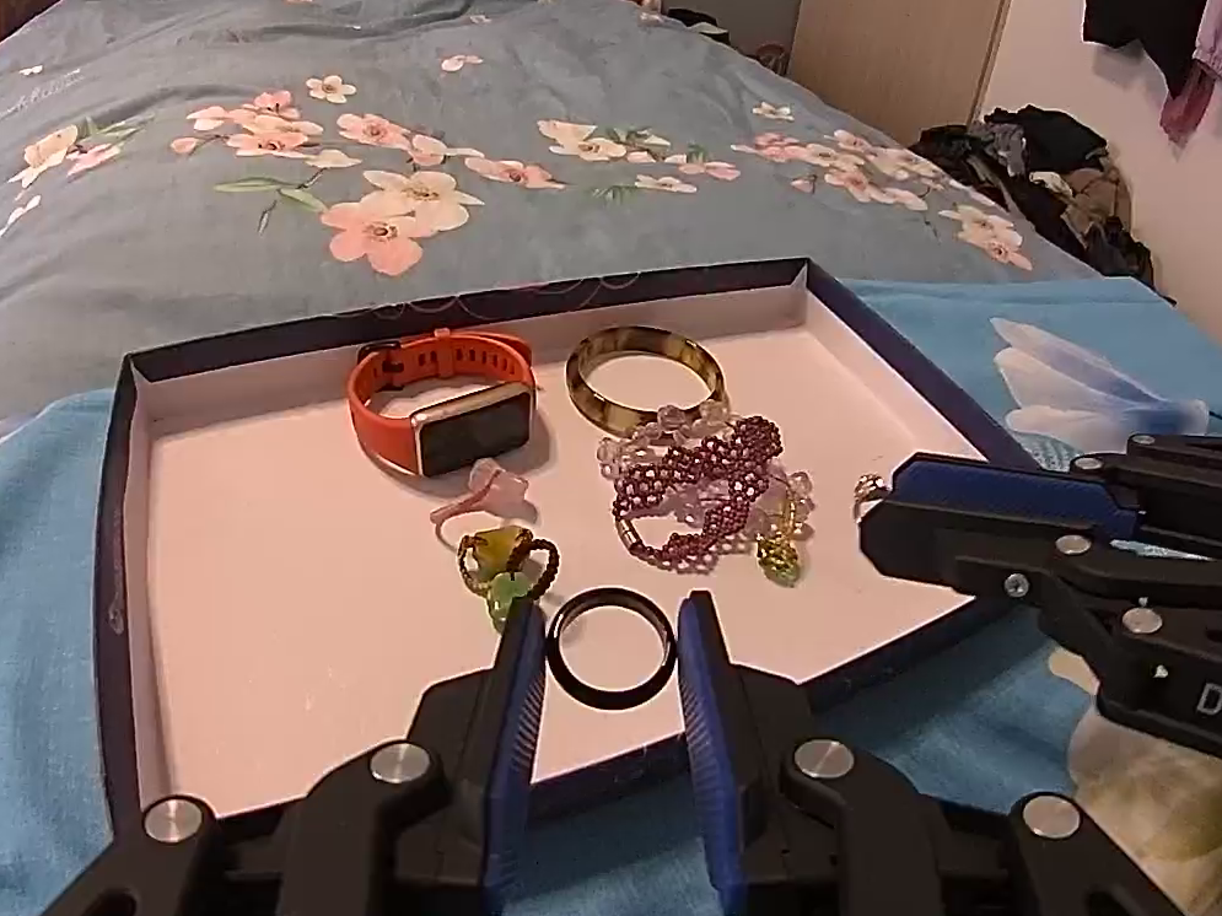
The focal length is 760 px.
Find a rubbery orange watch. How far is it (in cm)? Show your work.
Pixel: (451, 435)
Edges: (353, 424), (534, 378)
Size in pixels = √((534 − 353)² + (424 − 378)²) = 187 px
Real size ≈ 6.2 cm
Distance from the camera = focal length × real size ÷ size in pixels = 760 × 6.2 ÷ 187 = 25.2 cm
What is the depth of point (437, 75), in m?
0.938
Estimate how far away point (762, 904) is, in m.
0.065
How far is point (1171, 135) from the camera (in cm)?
123.2
